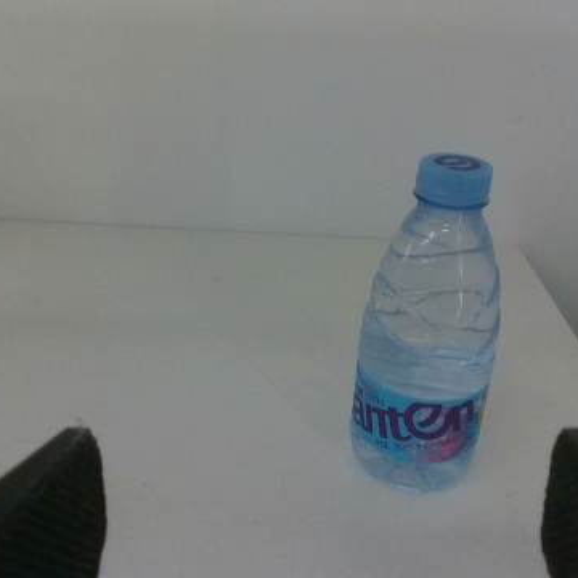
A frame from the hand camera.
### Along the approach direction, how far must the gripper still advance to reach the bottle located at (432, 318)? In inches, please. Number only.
8.0

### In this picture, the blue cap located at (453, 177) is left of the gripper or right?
right

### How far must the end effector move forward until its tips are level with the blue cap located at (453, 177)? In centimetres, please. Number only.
20.2

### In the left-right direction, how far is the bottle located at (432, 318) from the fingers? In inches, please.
right: 2.3

